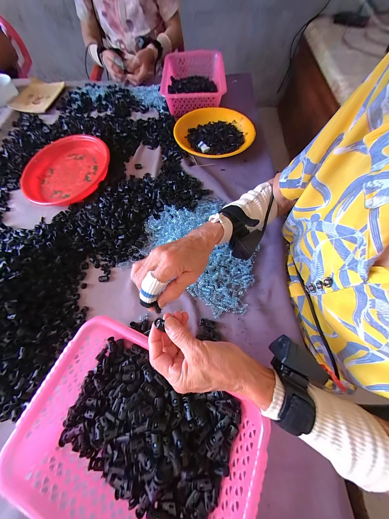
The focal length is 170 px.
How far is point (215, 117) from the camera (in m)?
0.524
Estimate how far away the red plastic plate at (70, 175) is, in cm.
49.3
